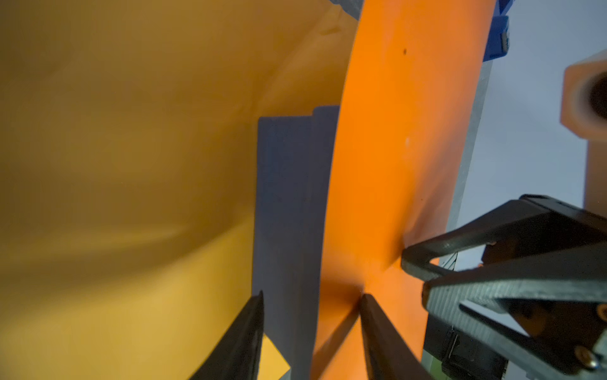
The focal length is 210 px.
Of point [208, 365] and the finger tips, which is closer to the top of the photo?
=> The finger tips
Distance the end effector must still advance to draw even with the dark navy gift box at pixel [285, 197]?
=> Roughly 0.033 metres
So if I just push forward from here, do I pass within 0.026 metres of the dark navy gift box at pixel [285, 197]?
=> No
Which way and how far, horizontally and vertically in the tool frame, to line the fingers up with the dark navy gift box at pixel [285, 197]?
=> 0.010 metres to the left, then 0.035 metres up
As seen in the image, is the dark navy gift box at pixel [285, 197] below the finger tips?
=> No
